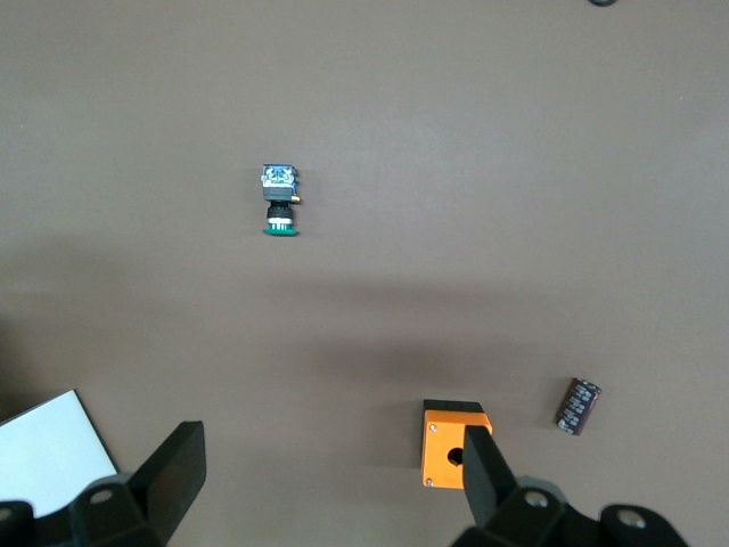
pixel of the dark cylinder = (578, 406)
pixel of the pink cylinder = Not in view.
remaining stroke from the jaw tips to the green-capped button = 0.350m.
